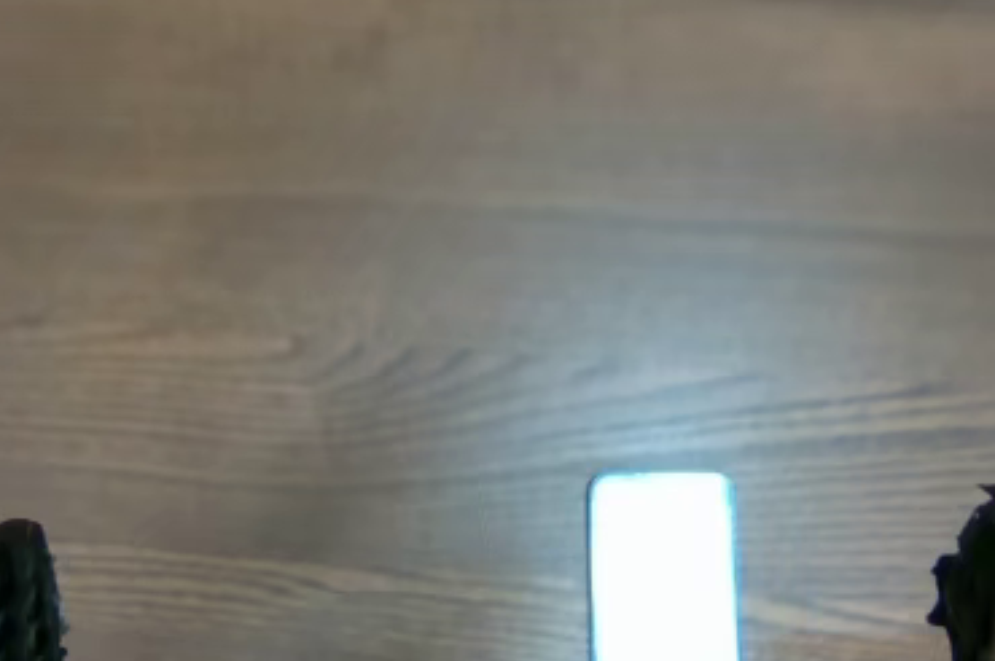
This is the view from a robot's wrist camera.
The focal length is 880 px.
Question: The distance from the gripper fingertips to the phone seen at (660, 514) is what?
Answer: The straight-line distance between the gripper tips and the phone is 40.3 centimetres.

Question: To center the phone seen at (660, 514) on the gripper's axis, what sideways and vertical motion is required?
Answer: To line the gripper up with the phone seen at (660, 514) in its own frame, it should move 9.7 centimetres to the right and 25.9 centimetres down.

